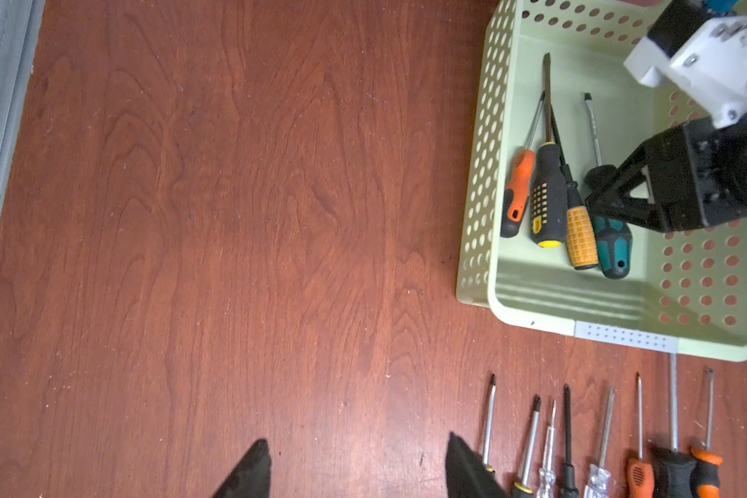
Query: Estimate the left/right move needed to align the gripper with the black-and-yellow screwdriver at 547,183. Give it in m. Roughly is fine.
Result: right by 0.18 m
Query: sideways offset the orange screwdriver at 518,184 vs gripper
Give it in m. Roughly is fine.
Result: right by 0.15 m
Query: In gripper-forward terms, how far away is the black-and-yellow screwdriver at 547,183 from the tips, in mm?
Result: 239 mm
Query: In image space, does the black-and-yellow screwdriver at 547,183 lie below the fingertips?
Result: no
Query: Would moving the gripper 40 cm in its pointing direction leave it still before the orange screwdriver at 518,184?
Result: no
